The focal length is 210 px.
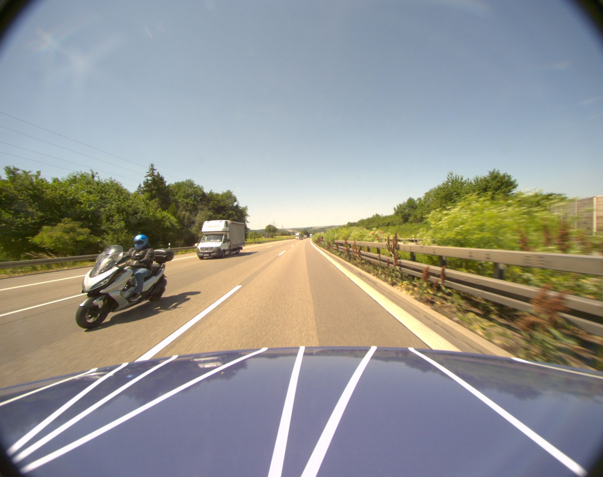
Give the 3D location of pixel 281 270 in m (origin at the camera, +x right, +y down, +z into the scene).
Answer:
(-1.09, 1.48, 10.70)

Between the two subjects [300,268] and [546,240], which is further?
[300,268]

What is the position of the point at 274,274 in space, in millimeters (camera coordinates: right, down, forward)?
(-1264, 1533, 9535)

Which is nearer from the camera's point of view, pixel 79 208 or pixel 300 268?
pixel 300 268

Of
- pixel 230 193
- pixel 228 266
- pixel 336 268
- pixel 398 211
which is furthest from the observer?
pixel 398 211

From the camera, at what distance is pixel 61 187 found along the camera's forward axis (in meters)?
17.6

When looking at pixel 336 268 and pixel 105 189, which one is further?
pixel 105 189

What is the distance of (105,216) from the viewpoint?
20982 mm

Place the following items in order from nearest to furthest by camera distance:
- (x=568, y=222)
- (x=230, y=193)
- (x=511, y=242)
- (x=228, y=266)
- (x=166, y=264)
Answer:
1. (x=568, y=222)
2. (x=511, y=242)
3. (x=166, y=264)
4. (x=228, y=266)
5. (x=230, y=193)

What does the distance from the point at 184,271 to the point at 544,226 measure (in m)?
13.2

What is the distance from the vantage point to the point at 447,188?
44329 millimetres

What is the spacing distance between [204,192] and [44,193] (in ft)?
134

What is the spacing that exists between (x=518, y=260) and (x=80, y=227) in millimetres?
28108

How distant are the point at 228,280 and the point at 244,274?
114cm

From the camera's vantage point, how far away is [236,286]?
7529 millimetres

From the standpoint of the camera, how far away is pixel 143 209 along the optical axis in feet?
83.0

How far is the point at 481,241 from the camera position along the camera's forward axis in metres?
3.79

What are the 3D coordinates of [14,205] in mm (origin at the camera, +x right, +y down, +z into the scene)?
(-22602, -2766, 16615)

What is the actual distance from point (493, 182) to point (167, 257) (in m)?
48.8

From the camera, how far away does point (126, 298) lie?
422 cm

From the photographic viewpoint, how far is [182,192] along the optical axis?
5458 cm

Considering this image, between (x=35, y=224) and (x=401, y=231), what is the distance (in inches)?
2492

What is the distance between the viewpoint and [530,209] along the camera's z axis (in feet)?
12.3
